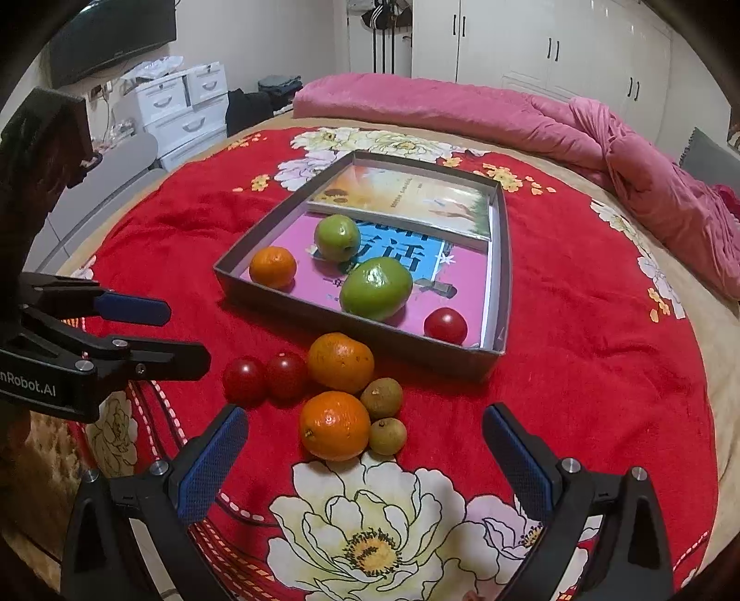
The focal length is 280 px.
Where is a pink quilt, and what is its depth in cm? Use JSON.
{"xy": [433, 103], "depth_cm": 56.9}
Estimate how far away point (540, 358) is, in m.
0.188
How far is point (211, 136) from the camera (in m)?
1.103
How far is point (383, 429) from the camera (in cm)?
15.5
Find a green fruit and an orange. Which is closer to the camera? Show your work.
Green fruit: at (376, 289), depth ≈ 18.6 cm
Orange: at (335, 422), depth ≈ 14.3 cm
Comparison: 14.3 < 18.6
Closer: orange
